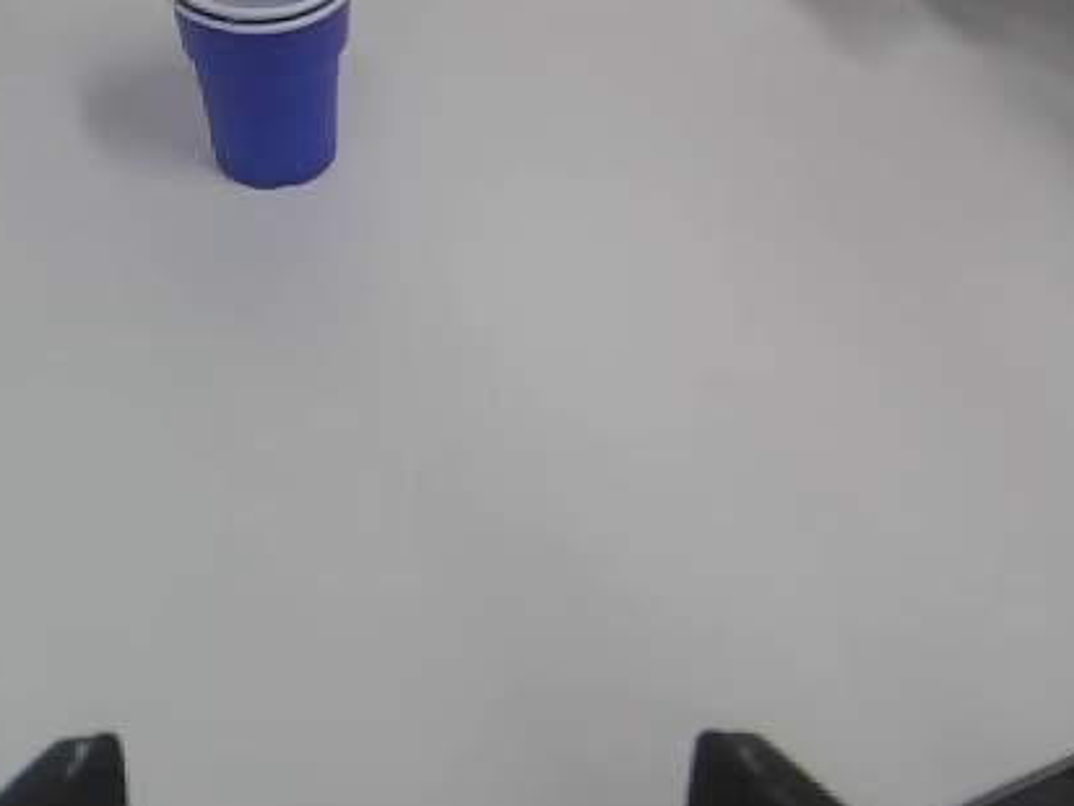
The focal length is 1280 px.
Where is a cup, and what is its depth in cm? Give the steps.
Pixel: (263, 66)
Opposite edges: (183, 49), (344, 49)
Span in pixels = 344 - 183 = 161 px
Actual span ~ 5.8 cm
Depth = focal length * actual span / span in pixels = 1280 * 5.8 / 161 = 46.1 cm
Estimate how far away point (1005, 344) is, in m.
0.46
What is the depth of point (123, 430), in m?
0.44
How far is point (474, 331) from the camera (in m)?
0.47
